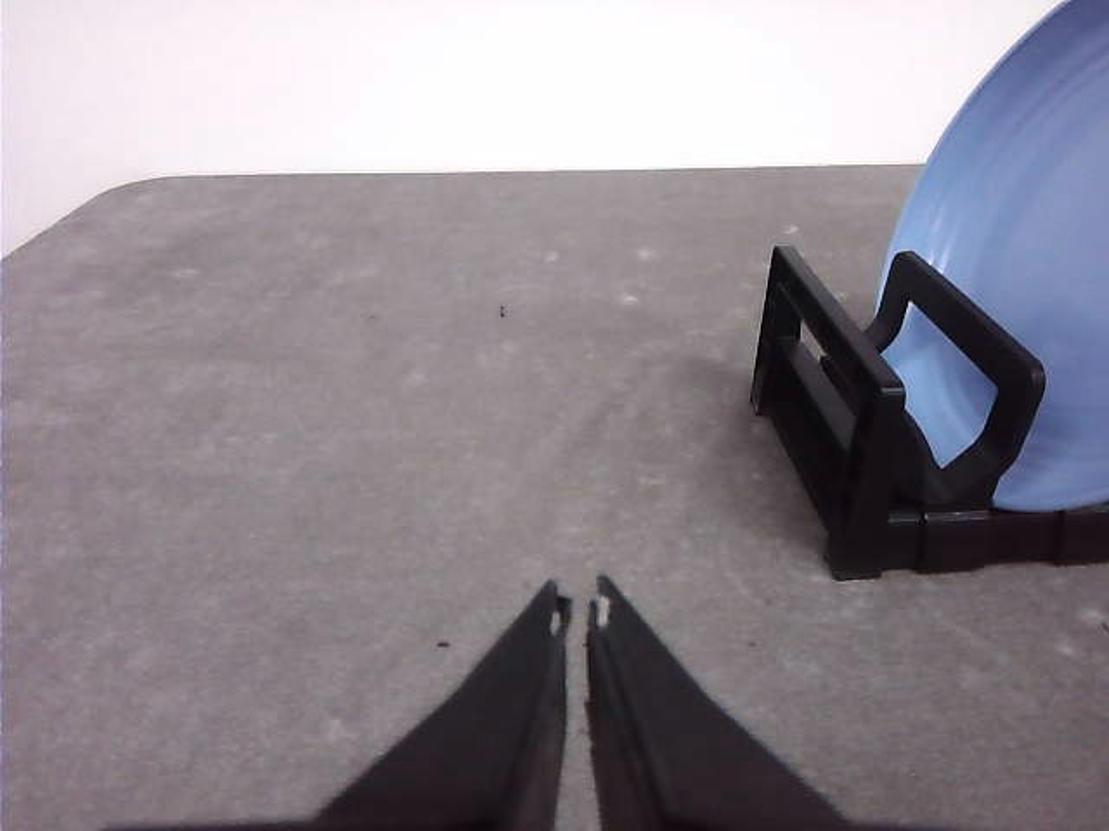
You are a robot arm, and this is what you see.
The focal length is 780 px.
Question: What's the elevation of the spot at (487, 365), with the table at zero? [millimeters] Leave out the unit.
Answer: 0

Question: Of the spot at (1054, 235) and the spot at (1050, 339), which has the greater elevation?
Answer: spot at (1054, 235)

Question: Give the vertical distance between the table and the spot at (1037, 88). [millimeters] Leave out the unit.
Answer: 136

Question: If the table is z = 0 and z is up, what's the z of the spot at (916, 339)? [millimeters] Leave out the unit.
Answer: 34

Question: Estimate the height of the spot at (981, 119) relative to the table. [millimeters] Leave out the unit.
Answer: 121

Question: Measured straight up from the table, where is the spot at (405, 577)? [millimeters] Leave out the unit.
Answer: 0

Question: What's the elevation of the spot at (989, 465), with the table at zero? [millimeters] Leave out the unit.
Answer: 40

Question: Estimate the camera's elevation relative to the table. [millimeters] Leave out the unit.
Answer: 206

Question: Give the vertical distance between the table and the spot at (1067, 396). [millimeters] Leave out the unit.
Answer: 49

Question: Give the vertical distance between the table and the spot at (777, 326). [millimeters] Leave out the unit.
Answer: 43

